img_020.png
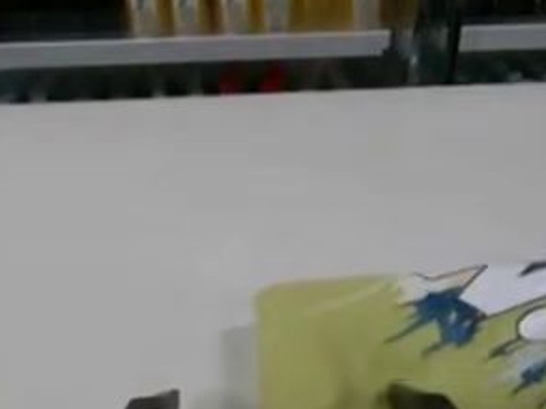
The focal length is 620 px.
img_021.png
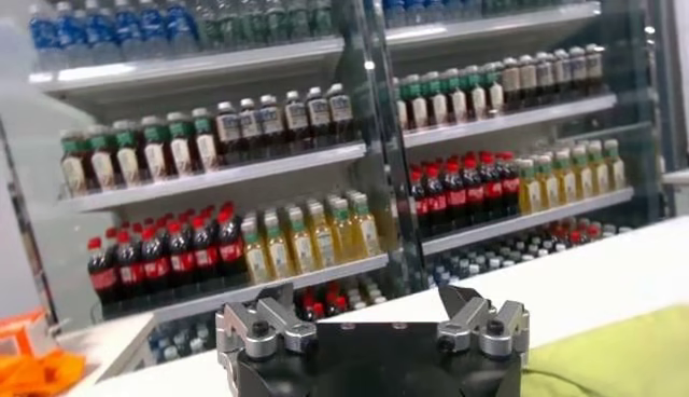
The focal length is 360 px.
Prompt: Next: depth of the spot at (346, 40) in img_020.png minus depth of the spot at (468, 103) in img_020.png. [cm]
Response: Around 50.6 cm.

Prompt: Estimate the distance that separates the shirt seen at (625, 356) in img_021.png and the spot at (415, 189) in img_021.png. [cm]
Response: Around 83.3 cm.

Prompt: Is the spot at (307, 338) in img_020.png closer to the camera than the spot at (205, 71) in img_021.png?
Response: Yes.

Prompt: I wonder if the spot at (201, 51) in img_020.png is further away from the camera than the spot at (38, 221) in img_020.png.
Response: Yes.

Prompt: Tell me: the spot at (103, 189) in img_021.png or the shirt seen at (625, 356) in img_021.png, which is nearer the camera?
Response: The shirt seen at (625, 356) in img_021.png.

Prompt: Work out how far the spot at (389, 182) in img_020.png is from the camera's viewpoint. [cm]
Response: Around 41.5 cm.

